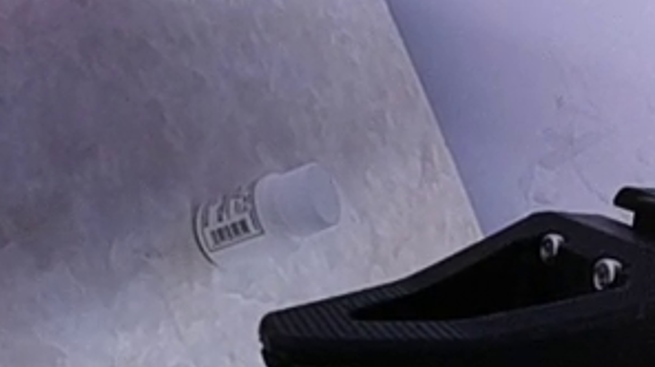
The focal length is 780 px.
Prompt: How long is the small white bottle seen at (x=275, y=211), as best you can tell in cm? Round it. Just the number.
Response: 7

Prompt: What's the depth of the small white bottle seen at (x=275, y=211) in this frame in cm? Round it. Just the number.
Response: 33

Prompt: For a two-finger grasp, how wide is the small white bottle seen at (x=275, y=211) in cm? Round it. Just the number.
Response: 3

